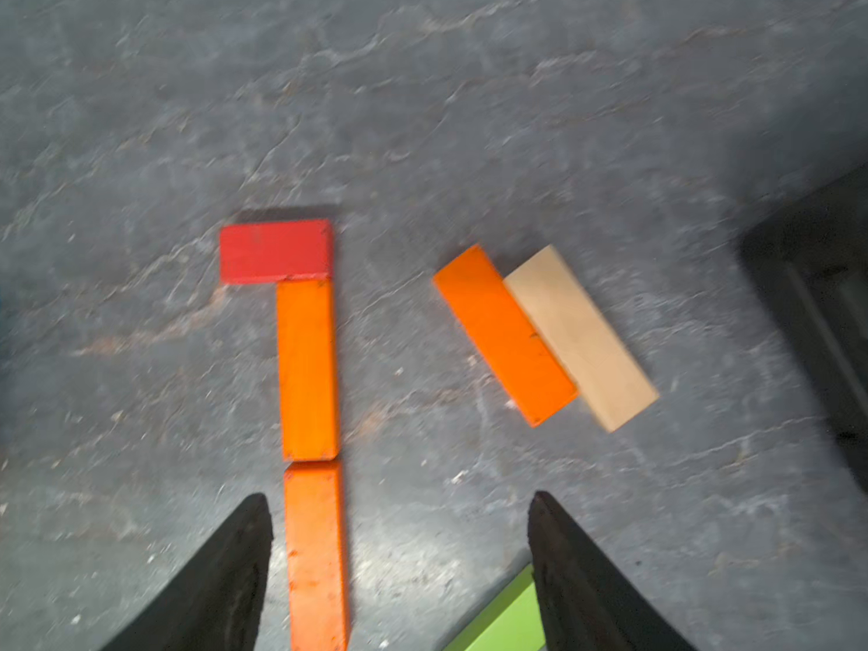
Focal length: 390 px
<question>Which of the orange block at pixel <532, 377> and the red rectangular block at pixel <267, 253> is closer to the fingertips?</question>
<answer>the orange block</answer>
<question>How far must the end effector travel sideways and vertically to aim directly at the lime green block at pixel <505, 637>? Round it.</question>
<answer>5 centimetres to the right; 15 centimetres down</answer>
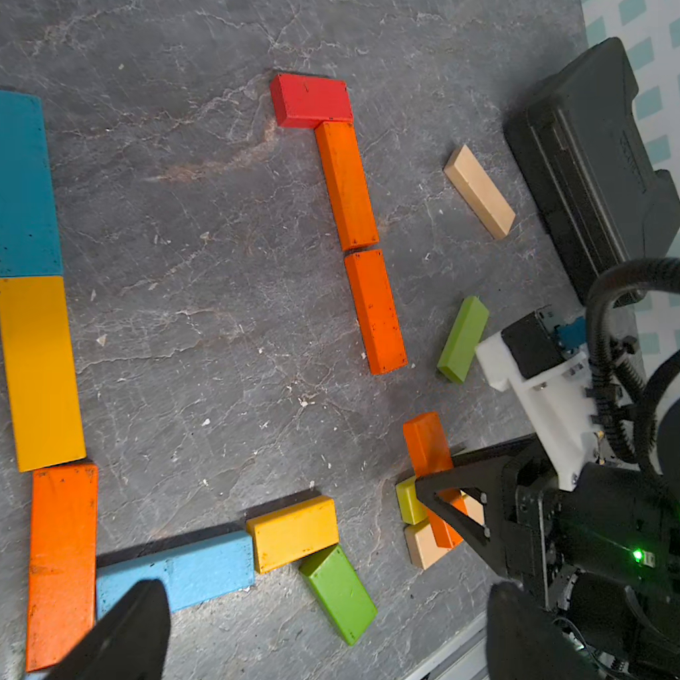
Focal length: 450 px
<question>Which of the dark green block at pixel <329, 573> and the light blue body block at pixel <5, 113> is closer to the fingertips?</question>
<answer>the dark green block</answer>
<question>How far must the end effector travel sideways and vertically to aim directly at the red block at pixel <311, 99>? Round it.</question>
<answer>1 centimetre to the left; 10 centimetres up</answer>
